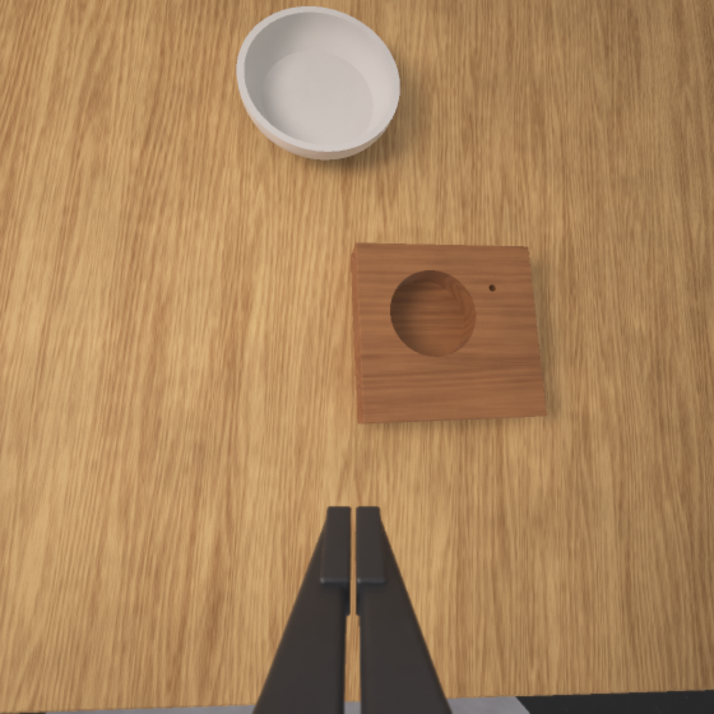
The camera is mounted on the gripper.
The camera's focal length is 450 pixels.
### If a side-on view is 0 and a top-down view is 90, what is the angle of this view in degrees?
77 degrees

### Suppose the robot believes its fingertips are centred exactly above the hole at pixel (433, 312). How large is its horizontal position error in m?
0.11 m

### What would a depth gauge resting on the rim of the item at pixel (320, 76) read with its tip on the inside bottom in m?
0.02 m

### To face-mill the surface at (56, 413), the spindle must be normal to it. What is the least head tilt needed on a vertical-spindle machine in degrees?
0 degrees

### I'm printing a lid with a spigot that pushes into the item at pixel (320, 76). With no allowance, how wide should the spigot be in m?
0.09 m

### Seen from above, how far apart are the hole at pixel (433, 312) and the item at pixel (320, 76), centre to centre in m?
0.16 m

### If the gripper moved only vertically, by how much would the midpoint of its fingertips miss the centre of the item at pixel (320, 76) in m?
0.23 m

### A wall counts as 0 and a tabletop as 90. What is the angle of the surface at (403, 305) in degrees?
90 degrees

